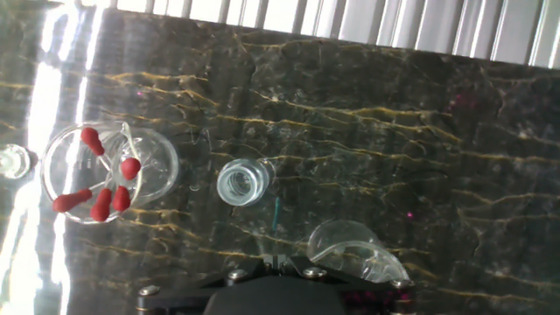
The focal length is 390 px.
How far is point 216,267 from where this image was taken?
43.0 centimetres

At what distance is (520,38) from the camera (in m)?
0.406

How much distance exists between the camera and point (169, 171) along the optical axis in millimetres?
426

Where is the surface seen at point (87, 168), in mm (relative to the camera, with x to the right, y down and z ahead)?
(-191, 14, 389)

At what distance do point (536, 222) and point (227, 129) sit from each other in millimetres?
335

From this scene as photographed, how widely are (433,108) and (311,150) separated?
0.436 feet

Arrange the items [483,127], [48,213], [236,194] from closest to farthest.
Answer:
[236,194] → [483,127] → [48,213]

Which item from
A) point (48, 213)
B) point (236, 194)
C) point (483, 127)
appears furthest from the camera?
point (48, 213)

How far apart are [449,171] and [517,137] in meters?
0.076

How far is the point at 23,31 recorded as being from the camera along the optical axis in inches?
16.98

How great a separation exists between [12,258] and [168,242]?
0.179 m

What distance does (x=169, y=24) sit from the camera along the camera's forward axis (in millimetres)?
423

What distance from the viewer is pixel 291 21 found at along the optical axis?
418 millimetres

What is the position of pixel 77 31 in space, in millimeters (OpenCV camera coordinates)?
(-222, -131, 429)

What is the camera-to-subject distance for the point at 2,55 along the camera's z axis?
43.4cm

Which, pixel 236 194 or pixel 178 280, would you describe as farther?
pixel 178 280

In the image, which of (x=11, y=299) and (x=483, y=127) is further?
(x=11, y=299)

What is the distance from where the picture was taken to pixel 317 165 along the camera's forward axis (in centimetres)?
42.0

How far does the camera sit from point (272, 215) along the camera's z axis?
1.393 feet

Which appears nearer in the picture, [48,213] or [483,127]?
[483,127]

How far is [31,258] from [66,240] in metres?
0.046

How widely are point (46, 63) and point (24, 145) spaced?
9.3 cm

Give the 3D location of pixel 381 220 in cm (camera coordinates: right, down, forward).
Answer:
(10.5, 7.0, 41.8)
